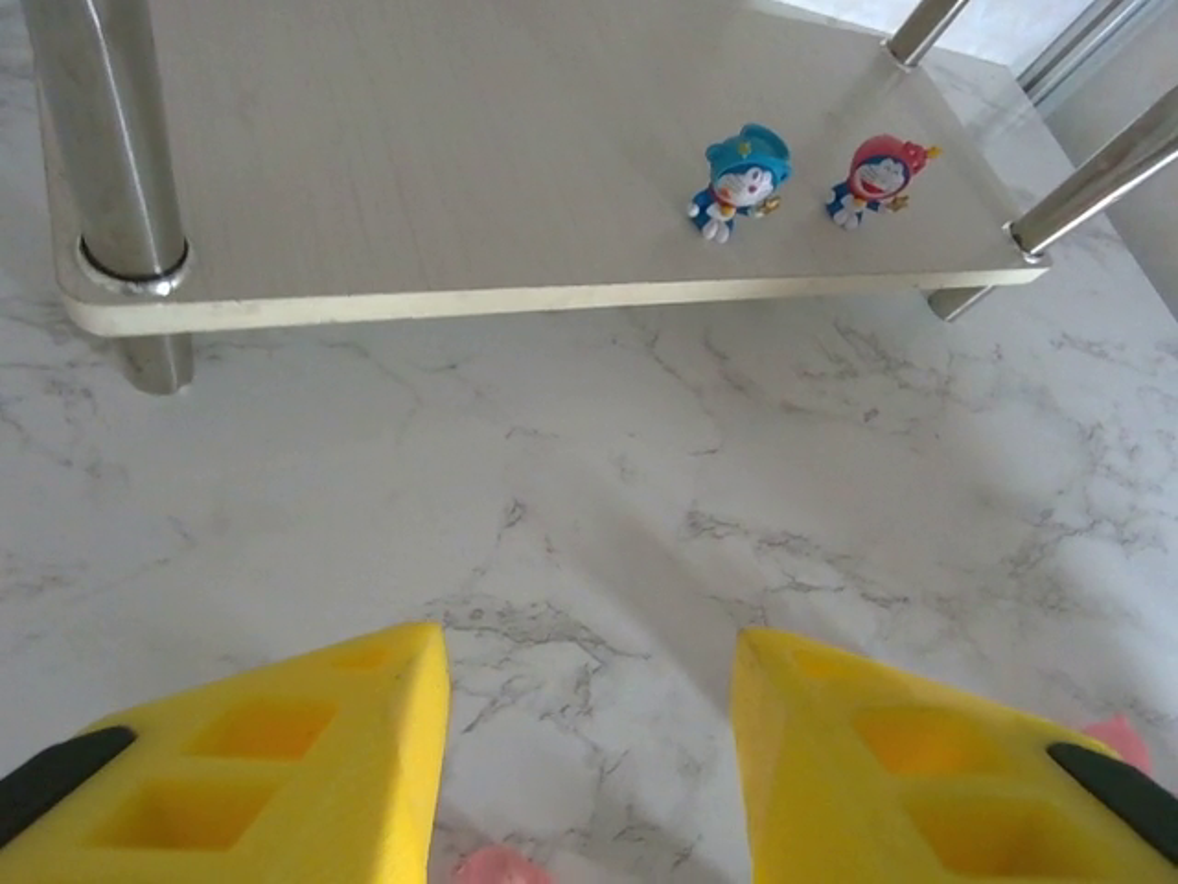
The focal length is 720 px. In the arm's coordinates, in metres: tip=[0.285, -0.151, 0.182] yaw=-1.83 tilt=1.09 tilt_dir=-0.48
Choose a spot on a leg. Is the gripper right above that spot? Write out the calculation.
Leg: pixel (92, 45)
Where the gripper would land: (383, 775)
Error right in the picture: about -0.101 m
Error up in the picture: about 0.119 m
Picture right, in the arm's axes = (cos(yaw), sin(yaw)) = (cos(-1.83), sin(-1.83)) = (-0.256, -0.967)
Picture up, in the arm's axes = (-sin(yaw), cos(yaw)) = (0.967, -0.256)
Move = error right * picture right + error up * picture up = -0.101 * (-0.256, -0.967) + 0.119 * (0.967, -0.256) = (0.141, 0.067) m
Target = tip + move = (0.285, -0.151) + (0.141, 0.067) = (0.426, -0.084) m
Length of the move = sqrt(0.141^2 + 0.067^2) = 0.156 m
Lined up (within 0.02 m)? 0.156 >= 0.02, so no
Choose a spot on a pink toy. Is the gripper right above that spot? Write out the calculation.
Pink toy: pixel (1114, 732)
Where the gripper would land: (383, 775)
Error right in the picture: about 0.336 m
Error up in the picture: about 0.034 m
Picture right, in the arm's axes = (cos(yaw), sin(yaw)) = (cos(-1.83), sin(-1.83)) = (-0.256, -0.967)
Picture up, in the arm's axes = (-sin(yaw), cos(yaw)) = (0.967, -0.256)
Move = error right * picture right + error up * picture up = 0.336 * (-0.256, -0.967) + 0.034 * (0.967, -0.256) = (-0.053, -0.334) m
Target = tip + move = (0.285, -0.151) + (-0.053, -0.334) = (0.232, -0.485) m
Length of the move = sqrt((-0.053)^2 + (-0.334)^2) = 0.338 m
Lined up (within 0.02 m)? 0.338 >= 0.02, so no
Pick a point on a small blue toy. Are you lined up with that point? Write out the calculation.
Small blue toy: pixel (750, 161)
Where the gripper would land: (383, 775)
Error right in the picture: about 0.091 m
Error up in the picture: about 0.219 m
Picture right, in the arm's axes = (cos(yaw), sin(yaw)) = (cos(-1.83), sin(-1.83)) = (-0.256, -0.967)
Picture up, in the arm's axes = (-sin(yaw), cos(yaw)) = (0.967, -0.256)
Move = error right * picture right + error up * picture up = 0.091 * (-0.256, -0.967) + 0.219 * (0.967, -0.256) = (0.188, -0.144) m
Target = tip + move = (0.285, -0.151) + (0.188, -0.144) = (0.473, -0.295) m
Length of the move = sqrt(0.188^2 + (-0.144)^2) = 0.237 m
Lined up (within 0.02 m)? 0.237 >= 0.02, so no
